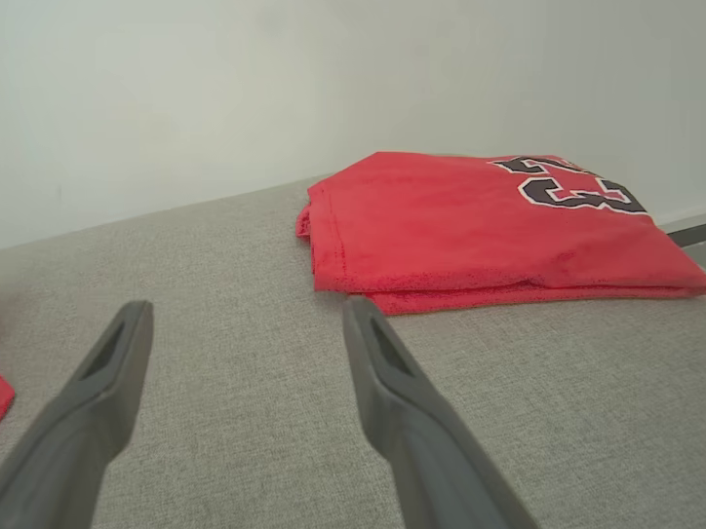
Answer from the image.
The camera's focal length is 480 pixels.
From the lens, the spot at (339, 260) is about 11.1 inches away.
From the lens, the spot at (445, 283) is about 11.1 inches away.
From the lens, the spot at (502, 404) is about 9.2 inches away.
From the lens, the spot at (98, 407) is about 2.9 inches away.
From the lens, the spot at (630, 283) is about 11.6 inches away.
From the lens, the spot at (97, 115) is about 21.7 inches away.
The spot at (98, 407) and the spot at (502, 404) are 7.9 inches apart.
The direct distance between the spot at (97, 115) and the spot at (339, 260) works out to 17.4 inches.
